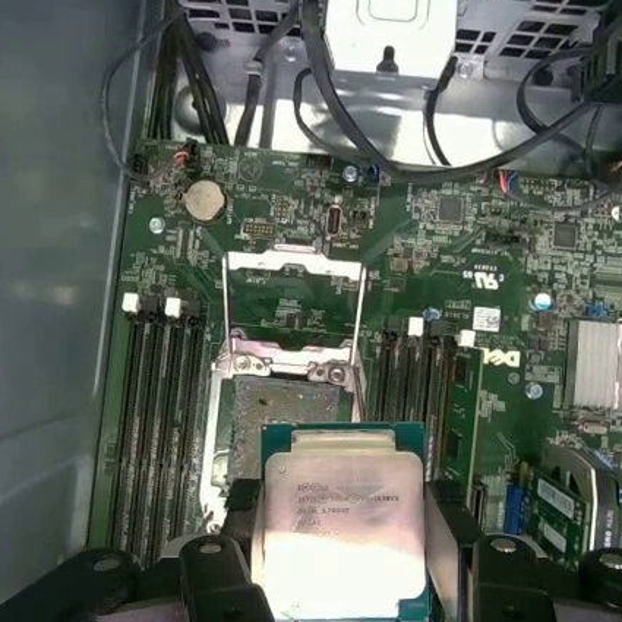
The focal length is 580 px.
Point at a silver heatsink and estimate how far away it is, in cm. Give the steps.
Pixel: (618, 362)
Endpoints: (614, 408), (620, 324)
Apparent span = sqrt((620 - 614)^2 + (408 - 324)^2) = 84 px
Actual span: about 4.1 cm
Distance = focal length * actual span / apparent span = 580 * 4.1 / 84 = 28.3 cm
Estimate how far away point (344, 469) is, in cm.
15.7
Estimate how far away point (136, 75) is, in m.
0.293
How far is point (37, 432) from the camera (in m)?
0.227
